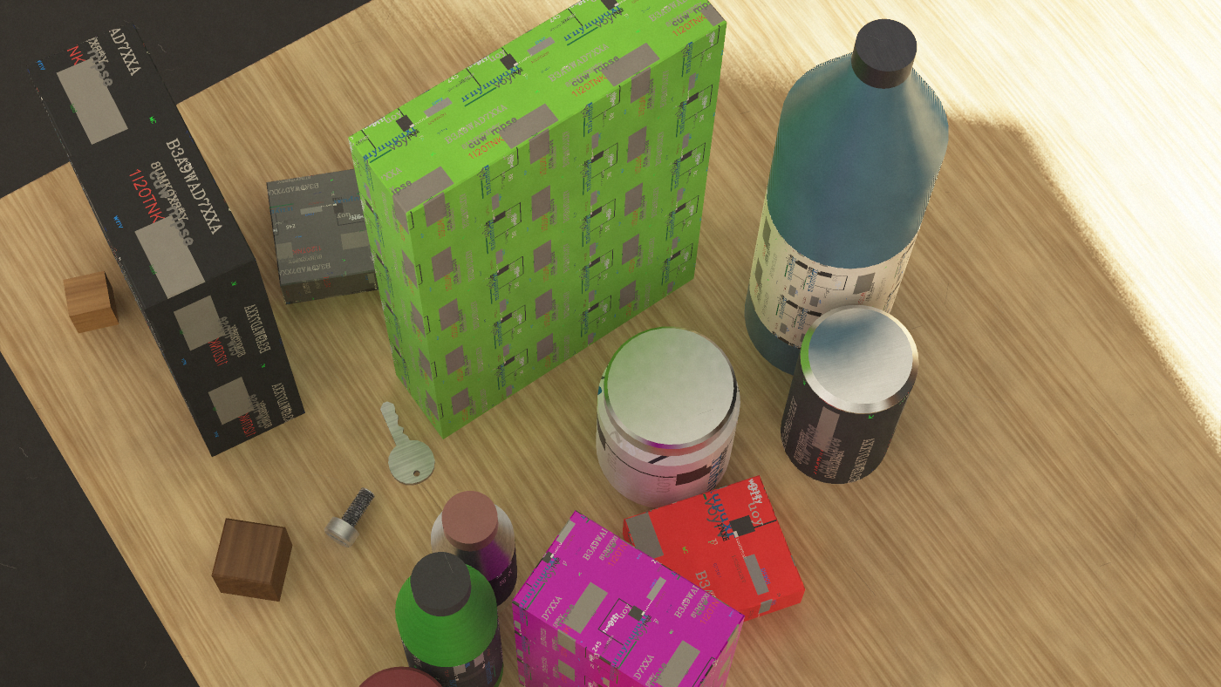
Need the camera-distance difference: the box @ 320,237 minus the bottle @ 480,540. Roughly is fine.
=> 17 centimetres
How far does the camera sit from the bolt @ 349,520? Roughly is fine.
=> 117 centimetres
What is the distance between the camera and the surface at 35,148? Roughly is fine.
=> 203 centimetres
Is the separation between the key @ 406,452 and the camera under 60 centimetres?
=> No
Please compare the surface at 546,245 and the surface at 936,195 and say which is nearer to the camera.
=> The surface at 546,245
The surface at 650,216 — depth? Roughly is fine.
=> 113 centimetres
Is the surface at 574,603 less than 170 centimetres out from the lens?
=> Yes
